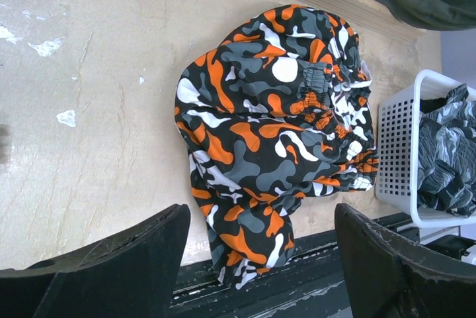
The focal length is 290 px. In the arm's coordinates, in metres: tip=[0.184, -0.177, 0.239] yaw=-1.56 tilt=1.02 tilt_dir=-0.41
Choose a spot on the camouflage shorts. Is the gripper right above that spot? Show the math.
Camouflage shorts: at (272, 116)
Going straight down, the gripper lands at: (161, 191)
Error right in the picture ≈ 0.113 m
Error up in the picture ≈ 0.092 m
Picture right, in the arm's axes = (cos(yaw), sin(yaw)) = (cos(-1.56), sin(-1.56)) = (0.011, -1.000)
Picture up, in the arm's axes = (-sin(yaw), cos(yaw)) = (1.000, 0.011)
Move = error right * picture right + error up * picture up = 0.113 * (0.011, -1.000) + 0.092 * (1.000, 0.011) = (0.093, -0.112) m
Goal = tip + move = (0.184, -0.177) + (0.093, -0.112) = (0.277, -0.289) m
Length of the move = sqrt(0.093^2 + (-0.112)^2) = 0.146 m
Lined up (within 0.02 m)? 0.146 >= 0.02, so no
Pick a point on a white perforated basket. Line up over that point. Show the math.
White perforated basket: at (398, 108)
Going straight down, the gripper lands at: (161, 191)
Error right in the picture ≈ 0.380 m
Error up in the picture ≈ 0.139 m
Picture right, in the arm's axes = (cos(yaw), sin(yaw)) = (cos(-1.56), sin(-1.56)) = (0.011, -1.000)
Picture up, in the arm's axes = (-sin(yaw), cos(yaw)) = (1.000, 0.011)
Move = error right * picture right + error up * picture up = 0.380 * (0.011, -1.000) + 0.139 * (1.000, 0.011) = (0.143, -0.378) m
Goal = tip + move = (0.184, -0.177) + (0.143, -0.378) = (0.327, -0.555) m
Length of the move = sqrt(0.143^2 + (-0.378)^2) = 0.404 m
Lined up before the move (within 0.02 m)? 0.404 >= 0.02, so no
